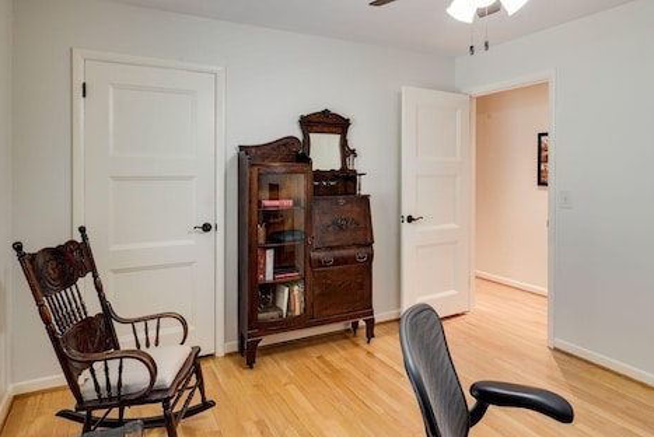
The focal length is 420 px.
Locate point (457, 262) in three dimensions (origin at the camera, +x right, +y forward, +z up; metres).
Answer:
(1.22, 3.97, -0.40)

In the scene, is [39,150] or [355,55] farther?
[355,55]

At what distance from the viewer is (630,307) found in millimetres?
2821

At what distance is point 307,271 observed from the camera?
314 centimetres

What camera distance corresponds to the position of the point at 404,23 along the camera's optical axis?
303 cm

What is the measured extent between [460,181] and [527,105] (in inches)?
62.5

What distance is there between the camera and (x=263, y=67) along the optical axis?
317cm

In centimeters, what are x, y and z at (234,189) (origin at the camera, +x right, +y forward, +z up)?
(-69, 313, 22)

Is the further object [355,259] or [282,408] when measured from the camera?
[355,259]

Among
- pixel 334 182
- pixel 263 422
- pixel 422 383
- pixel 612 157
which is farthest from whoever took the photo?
pixel 334 182

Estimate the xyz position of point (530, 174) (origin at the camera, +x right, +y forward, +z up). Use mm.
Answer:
(2297, 4710, 508)

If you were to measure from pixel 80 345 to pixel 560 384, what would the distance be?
2.77m

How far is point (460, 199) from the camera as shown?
12.9ft

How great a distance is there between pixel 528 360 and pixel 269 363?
1.85m

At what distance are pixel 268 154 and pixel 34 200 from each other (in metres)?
1.50

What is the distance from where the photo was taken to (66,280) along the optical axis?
2.08 m

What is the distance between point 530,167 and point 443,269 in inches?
71.3

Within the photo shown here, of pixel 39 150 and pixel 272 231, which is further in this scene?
pixel 272 231

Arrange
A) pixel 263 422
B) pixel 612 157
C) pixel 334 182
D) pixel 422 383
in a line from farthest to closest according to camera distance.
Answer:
1. pixel 334 182
2. pixel 612 157
3. pixel 263 422
4. pixel 422 383

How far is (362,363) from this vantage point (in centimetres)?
307

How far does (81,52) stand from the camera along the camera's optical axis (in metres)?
2.58

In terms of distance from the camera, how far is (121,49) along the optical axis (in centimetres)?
270

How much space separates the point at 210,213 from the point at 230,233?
0.21m
